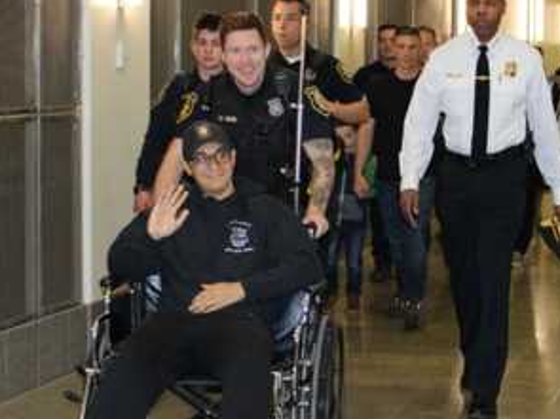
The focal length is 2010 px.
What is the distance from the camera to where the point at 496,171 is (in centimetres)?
735

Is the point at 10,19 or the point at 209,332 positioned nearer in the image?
the point at 209,332

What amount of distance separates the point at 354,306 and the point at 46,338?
10.2 ft

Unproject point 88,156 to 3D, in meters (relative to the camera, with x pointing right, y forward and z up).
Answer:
(-0.85, 8.98, 0.24)

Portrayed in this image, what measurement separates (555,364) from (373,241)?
4.00 meters

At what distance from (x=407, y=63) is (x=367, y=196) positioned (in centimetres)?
115

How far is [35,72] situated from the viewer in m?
8.39

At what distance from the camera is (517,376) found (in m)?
8.71

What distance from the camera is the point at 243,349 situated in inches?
228

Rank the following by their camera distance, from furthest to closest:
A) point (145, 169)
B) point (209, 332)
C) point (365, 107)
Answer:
1. point (365, 107)
2. point (145, 169)
3. point (209, 332)

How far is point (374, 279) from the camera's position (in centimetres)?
1259

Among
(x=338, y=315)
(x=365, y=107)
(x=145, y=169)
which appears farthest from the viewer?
(x=338, y=315)

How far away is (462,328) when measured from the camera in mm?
7612

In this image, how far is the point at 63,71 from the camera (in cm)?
875

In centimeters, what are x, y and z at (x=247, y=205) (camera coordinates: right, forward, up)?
(-10, 620, 1)

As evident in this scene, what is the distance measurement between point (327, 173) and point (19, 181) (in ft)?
5.96

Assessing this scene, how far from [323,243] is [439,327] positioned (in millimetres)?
2767

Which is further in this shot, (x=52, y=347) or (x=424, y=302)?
(x=424, y=302)

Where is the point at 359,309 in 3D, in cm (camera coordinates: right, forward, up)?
(44, 1108, -56)

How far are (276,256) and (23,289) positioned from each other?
2.40 metres

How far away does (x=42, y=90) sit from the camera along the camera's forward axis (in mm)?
8465

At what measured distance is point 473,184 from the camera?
7.37 meters

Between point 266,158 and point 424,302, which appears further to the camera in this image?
point 424,302
